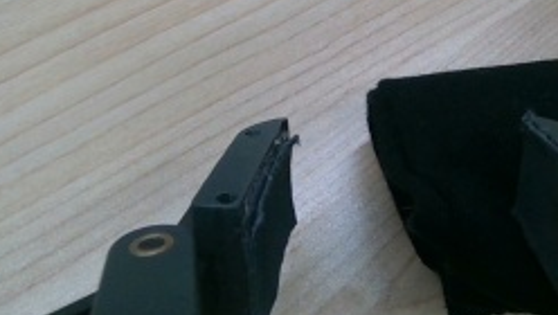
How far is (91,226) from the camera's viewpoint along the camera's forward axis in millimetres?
141

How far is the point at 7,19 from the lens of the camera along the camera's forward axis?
17.2 centimetres

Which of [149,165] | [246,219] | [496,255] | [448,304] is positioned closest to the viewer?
[246,219]

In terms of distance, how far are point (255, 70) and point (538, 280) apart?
0.334 ft

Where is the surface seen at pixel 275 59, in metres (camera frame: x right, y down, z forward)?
(-0.001, -0.032, 0.159)

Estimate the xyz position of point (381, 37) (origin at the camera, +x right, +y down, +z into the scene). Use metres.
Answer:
(0.035, -0.041, 0.160)

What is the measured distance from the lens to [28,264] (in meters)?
0.138

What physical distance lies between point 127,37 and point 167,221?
6.5cm

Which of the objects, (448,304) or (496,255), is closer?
(496,255)

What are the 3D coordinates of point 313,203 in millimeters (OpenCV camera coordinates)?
(10, 13, 139)

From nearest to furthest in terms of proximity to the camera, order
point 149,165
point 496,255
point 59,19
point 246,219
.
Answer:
point 246,219 < point 496,255 < point 149,165 < point 59,19

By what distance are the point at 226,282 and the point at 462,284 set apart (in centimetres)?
7.3

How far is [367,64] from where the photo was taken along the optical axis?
15.6cm

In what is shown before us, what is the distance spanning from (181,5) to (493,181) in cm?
12.0

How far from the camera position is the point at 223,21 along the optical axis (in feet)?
0.545

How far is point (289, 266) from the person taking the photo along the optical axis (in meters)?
0.132

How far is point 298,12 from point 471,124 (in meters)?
0.082

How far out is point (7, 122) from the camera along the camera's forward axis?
0.511 ft

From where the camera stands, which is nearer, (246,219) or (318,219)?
(246,219)

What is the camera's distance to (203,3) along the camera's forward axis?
0.170 metres

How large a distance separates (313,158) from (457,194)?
0.051 m

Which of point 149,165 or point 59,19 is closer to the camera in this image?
point 149,165

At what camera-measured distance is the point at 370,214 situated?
0.446 feet
